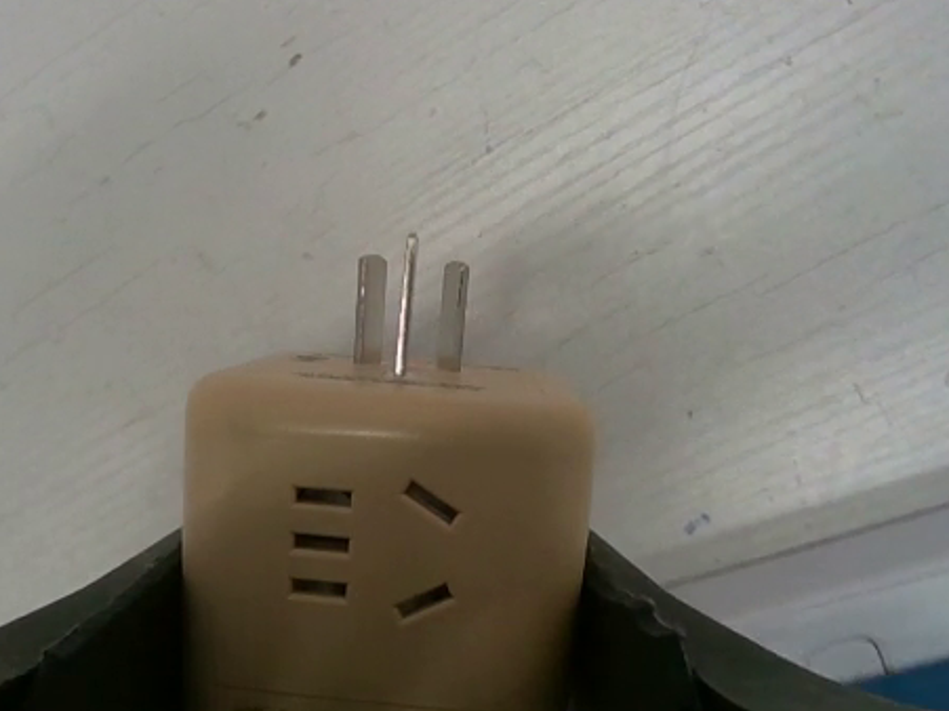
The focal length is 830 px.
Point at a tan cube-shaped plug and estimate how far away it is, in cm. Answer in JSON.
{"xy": [381, 566], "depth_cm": 11.2}
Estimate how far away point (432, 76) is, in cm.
18.9
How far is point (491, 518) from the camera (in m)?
0.11
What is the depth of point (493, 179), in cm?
19.2
